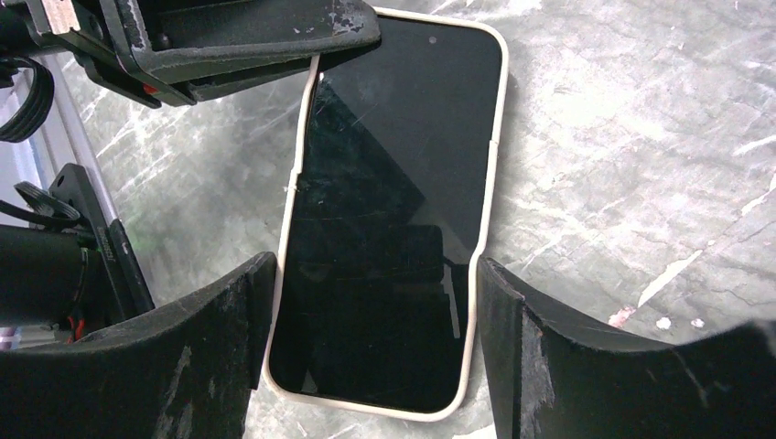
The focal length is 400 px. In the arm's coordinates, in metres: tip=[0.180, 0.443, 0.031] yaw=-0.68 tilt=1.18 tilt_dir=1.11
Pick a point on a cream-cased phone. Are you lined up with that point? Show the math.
Cream-cased phone: pixel (393, 201)
Going straight down, the gripper lands at: (379, 267)
Error right in the picture ~ 0.008 m
Error up in the picture ~ 0.023 m
Picture right, in the arm's axes = (cos(yaw), sin(yaw)) = (cos(-0.68), sin(-0.68)) = (0.778, -0.629)
Picture up, in the arm's axes = (-sin(yaw), cos(yaw)) = (0.629, 0.778)
Move = error right * picture right + error up * picture up = 0.008 * (0.778, -0.629) + 0.023 * (0.629, 0.778) = (0.021, 0.013) m
Goal = tip + move = (0.180, 0.443) + (0.021, 0.013) = (0.201, 0.456) m
Distance to move = sqrt(0.021**2 + 0.013**2) = 0.025 m
Lined up (within 0.02 m)? 0.025 >= 0.02, so no
